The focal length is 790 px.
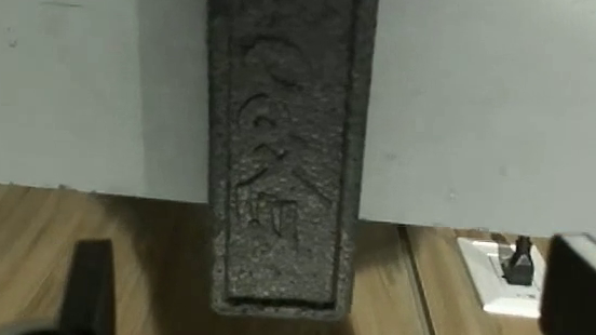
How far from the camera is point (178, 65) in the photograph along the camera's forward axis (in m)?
0.27

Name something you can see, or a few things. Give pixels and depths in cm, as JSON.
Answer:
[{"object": "white plate", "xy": [511, 300], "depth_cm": 80.3}, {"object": "eraser", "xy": [289, 142], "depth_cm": 25.0}]

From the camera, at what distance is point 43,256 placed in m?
0.78

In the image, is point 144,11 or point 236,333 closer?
point 144,11

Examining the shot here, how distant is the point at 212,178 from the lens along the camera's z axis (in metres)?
0.25

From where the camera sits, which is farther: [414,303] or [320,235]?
[414,303]

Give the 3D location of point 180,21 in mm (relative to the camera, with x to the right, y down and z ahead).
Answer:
(-39, -49, 264)

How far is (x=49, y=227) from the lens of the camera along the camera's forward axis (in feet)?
2.78

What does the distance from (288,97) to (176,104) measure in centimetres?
4.9

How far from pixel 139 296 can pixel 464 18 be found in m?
0.54

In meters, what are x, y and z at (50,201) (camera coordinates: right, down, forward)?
(-0.295, 0.040, 0.914)

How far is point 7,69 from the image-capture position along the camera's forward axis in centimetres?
27.1

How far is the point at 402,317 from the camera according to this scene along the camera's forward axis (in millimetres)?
757

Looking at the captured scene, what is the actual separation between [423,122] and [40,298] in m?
0.54

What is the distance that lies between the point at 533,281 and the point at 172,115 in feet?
2.12

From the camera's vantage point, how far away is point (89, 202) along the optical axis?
919mm

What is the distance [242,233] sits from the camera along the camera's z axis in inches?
10.28
